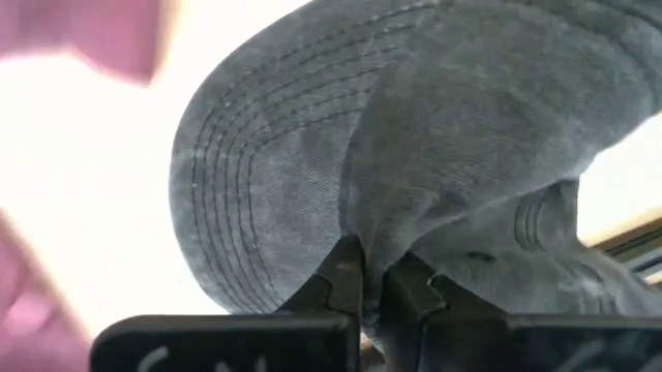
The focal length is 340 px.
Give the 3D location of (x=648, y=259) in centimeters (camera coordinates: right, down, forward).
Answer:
(21.0, 4.8, 22.1)

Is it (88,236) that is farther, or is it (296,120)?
(88,236)

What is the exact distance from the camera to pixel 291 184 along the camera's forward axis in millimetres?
124

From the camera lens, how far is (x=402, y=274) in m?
0.075

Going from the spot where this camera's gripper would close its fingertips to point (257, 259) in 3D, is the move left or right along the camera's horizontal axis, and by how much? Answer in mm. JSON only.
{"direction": "left", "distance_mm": 41}

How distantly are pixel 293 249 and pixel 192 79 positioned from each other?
3.86 inches

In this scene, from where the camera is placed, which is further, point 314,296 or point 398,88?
point 398,88

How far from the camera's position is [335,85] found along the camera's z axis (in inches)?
4.58

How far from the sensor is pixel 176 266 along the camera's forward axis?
196 mm

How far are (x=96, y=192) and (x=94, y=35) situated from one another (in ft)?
0.254

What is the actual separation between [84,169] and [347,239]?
151mm

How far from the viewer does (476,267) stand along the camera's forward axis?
118 millimetres

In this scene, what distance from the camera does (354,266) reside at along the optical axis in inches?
3.13

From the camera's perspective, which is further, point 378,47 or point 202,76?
point 202,76

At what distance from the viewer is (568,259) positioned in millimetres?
129

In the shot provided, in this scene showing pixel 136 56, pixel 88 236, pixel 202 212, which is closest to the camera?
pixel 202 212

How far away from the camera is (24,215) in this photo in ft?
0.570

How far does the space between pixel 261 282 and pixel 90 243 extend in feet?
0.381

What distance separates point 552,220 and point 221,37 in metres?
0.164

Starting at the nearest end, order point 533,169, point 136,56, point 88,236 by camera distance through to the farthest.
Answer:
point 533,169 → point 136,56 → point 88,236

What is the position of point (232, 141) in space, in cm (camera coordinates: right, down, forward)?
(-3.6, -1.7, 12.1)

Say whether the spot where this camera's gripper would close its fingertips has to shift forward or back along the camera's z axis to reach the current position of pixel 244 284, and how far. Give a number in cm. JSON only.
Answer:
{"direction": "forward", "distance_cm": 2.6}

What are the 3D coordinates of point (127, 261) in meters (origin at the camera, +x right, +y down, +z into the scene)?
(-0.118, 0.042, 0.191)

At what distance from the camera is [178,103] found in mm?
165

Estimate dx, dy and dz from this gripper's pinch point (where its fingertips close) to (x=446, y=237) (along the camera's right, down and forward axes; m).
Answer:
(0.028, -0.002, 0.005)

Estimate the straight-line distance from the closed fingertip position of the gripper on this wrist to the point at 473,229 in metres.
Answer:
0.040

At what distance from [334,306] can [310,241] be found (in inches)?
2.67
